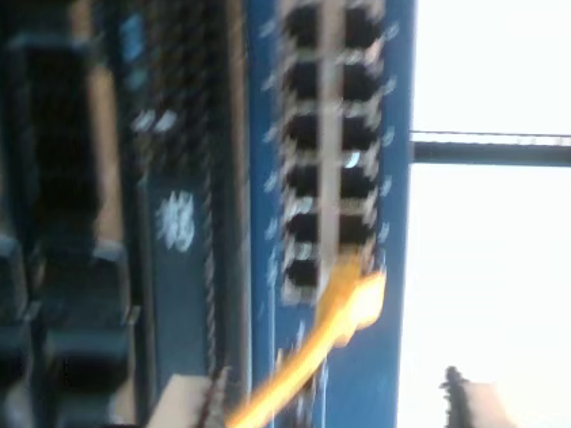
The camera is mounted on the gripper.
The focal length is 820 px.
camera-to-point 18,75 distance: 20.9 cm
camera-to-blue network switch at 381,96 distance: 21.5 cm
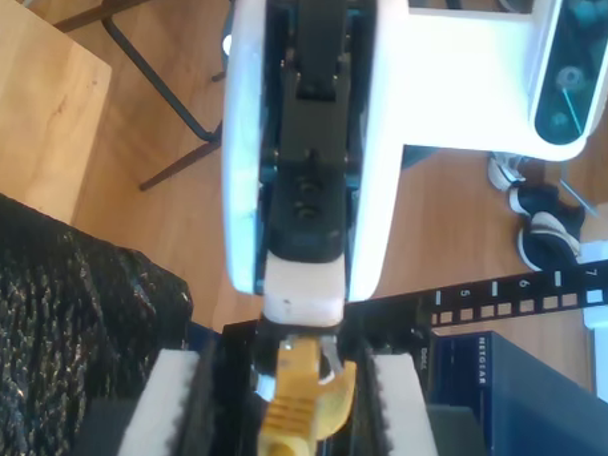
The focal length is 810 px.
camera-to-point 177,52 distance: 195.1 cm
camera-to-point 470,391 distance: 52.8 cm
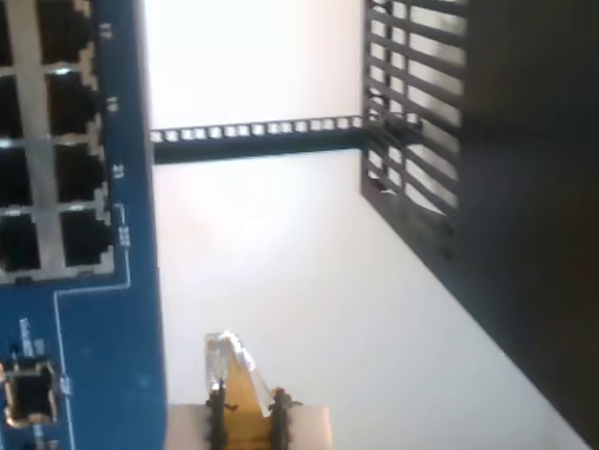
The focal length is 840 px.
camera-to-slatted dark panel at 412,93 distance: 50.3 cm
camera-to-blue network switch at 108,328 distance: 18.8 cm
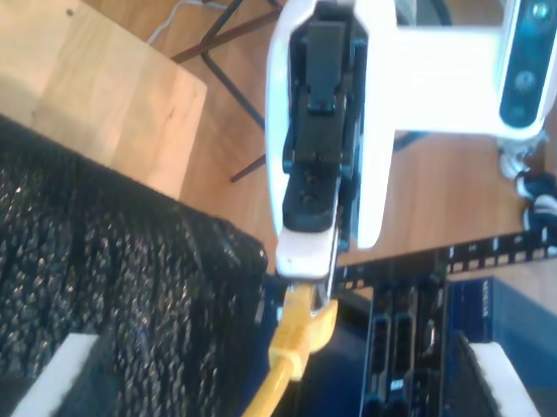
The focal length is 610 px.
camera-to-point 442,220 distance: 246.6 cm
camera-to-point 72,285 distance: 50.1 cm
